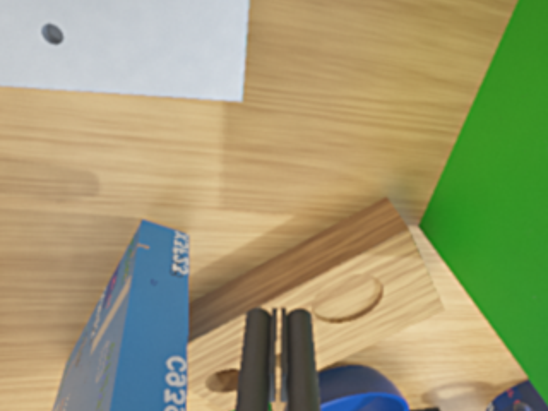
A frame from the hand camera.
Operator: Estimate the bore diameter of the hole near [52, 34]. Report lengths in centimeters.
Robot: 0.5
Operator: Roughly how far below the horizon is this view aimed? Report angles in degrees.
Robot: 52
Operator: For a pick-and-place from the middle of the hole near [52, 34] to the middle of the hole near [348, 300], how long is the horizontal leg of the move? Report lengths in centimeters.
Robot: 14.2
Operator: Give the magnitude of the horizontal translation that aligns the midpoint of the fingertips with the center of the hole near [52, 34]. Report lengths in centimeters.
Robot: 8.5
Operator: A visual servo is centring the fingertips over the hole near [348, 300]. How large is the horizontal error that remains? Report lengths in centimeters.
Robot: 5.6
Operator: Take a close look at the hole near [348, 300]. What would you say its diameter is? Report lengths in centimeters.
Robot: 3.4
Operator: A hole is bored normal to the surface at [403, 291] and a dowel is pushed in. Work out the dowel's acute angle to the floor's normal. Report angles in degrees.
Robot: 0
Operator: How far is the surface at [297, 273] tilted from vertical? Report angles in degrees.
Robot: 0
